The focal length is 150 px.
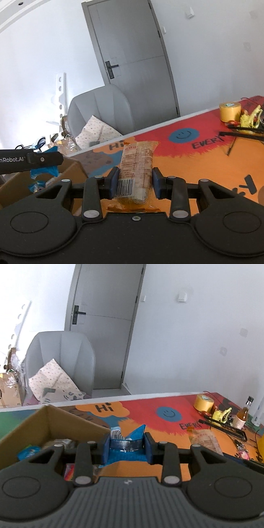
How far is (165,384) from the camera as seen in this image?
141.3 cm

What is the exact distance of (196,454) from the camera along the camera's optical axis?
8.4 centimetres

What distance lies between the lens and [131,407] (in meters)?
0.513

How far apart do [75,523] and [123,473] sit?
10.70 inches

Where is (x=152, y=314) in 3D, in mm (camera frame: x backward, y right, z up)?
(-1495, 233, 908)

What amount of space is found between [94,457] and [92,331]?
1871mm

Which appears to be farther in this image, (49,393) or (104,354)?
(104,354)

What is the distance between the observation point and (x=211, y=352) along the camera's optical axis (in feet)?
3.050

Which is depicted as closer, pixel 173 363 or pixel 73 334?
pixel 73 334

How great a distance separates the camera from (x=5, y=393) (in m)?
1.217

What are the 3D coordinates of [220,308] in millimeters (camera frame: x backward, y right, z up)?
(-791, 622, 612)

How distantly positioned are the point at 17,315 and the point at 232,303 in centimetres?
199.3

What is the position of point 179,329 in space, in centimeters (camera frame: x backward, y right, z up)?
(-118.4, 41.9, 58.3)

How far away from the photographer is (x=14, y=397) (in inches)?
51.20

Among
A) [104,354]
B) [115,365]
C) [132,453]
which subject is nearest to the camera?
[132,453]

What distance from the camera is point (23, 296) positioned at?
106.7 cm

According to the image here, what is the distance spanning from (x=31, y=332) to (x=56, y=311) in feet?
1.199

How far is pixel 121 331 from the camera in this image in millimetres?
1874

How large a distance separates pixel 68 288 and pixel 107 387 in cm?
147.8

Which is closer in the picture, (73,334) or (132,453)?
(132,453)

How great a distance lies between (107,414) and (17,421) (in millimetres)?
273

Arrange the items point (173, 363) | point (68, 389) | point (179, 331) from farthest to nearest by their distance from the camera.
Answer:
point (173, 363) > point (179, 331) > point (68, 389)
